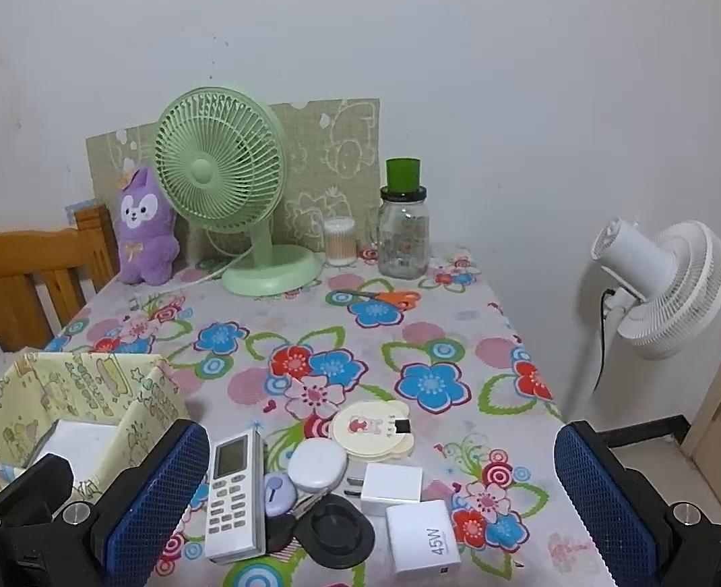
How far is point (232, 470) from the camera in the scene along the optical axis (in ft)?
1.00

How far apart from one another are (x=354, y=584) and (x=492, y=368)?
0.944ft

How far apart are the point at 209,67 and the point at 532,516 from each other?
2.602 ft

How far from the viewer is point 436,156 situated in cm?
71.3

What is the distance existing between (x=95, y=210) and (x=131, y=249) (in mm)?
147

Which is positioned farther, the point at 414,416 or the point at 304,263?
the point at 304,263

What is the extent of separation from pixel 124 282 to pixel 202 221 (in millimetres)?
271

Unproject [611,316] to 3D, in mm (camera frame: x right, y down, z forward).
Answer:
(477, 41, 688)

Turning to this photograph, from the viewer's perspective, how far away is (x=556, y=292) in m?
0.84

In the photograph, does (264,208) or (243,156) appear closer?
(243,156)

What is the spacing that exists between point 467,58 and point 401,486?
26.37 inches

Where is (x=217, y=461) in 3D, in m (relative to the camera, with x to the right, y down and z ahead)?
(-0.124, 0.142, 0.321)

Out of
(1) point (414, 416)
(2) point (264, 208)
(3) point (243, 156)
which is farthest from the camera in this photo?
(2) point (264, 208)

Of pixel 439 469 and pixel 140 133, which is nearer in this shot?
pixel 439 469

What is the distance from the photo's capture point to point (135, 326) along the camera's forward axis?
0.57m

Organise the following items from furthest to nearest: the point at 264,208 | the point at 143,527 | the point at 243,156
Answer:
the point at 264,208, the point at 243,156, the point at 143,527

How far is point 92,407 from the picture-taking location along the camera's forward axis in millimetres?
358

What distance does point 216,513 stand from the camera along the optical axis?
0.27 m

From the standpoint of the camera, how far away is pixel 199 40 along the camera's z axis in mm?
603

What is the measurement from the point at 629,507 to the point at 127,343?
1.983ft

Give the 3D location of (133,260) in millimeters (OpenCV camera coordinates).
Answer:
(-413, -61, 676)

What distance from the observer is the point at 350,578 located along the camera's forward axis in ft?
0.80

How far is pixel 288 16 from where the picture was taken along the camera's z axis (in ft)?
1.94
